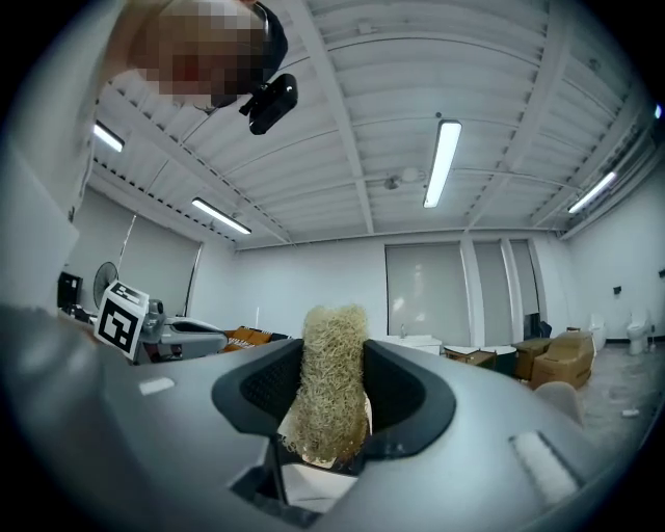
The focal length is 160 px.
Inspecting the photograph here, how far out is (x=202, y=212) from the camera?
2.564 m

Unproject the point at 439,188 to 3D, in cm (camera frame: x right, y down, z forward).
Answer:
(113.8, -83.8, 145.4)

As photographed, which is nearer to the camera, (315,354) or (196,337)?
(315,354)

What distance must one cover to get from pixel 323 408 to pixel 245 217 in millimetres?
3467

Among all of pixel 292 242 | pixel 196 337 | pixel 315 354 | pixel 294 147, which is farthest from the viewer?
pixel 292 242

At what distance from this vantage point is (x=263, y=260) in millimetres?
3784

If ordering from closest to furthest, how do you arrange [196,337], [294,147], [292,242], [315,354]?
[315,354] < [196,337] < [294,147] < [292,242]

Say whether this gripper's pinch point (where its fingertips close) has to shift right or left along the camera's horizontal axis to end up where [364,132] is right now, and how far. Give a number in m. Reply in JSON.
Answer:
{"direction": "right", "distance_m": 0.278}

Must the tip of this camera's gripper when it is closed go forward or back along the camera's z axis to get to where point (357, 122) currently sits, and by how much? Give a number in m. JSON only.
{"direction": "forward", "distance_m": 1.033}

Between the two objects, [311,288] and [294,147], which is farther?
[311,288]

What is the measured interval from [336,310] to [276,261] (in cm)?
381.5

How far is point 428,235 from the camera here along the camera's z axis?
2.748 metres

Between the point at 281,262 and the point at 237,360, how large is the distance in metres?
3.748

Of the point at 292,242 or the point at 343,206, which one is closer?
the point at 343,206

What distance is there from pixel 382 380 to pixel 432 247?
10.718ft

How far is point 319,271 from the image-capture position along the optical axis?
10.547 feet

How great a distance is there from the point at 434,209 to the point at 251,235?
13.173 feet

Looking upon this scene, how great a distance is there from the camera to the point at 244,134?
3.967ft

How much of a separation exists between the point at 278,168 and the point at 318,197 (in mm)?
743

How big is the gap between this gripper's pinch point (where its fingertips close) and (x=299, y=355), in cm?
2.5

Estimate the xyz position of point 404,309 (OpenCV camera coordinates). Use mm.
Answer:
(1222, 802, 2607)

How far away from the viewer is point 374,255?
9.744ft

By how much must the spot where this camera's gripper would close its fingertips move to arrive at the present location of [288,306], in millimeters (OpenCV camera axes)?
(-1015, 842, 3103)

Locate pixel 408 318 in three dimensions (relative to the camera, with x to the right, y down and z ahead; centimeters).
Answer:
(128.4, 96.0, 254.2)

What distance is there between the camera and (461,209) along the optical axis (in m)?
2.176

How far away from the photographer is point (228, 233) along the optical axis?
3.529 m

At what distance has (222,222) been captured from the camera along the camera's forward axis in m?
3.016
